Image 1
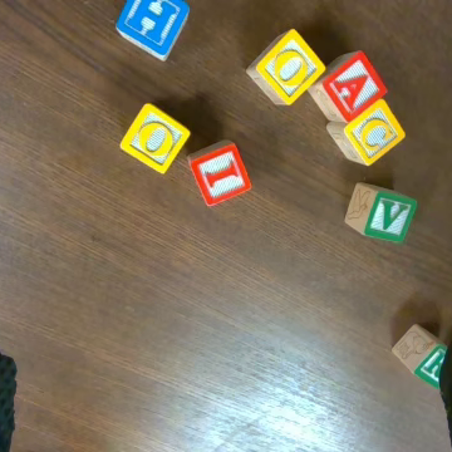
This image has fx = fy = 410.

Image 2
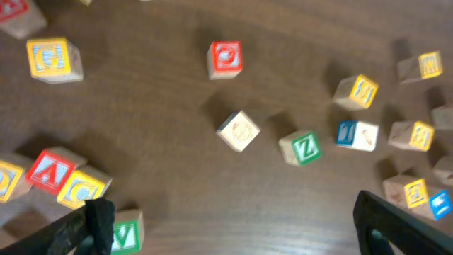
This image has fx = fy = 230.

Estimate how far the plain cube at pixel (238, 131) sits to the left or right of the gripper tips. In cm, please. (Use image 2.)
right: 1.2
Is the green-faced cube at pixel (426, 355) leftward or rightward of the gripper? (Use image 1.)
right
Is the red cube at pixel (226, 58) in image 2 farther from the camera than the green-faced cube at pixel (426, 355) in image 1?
no
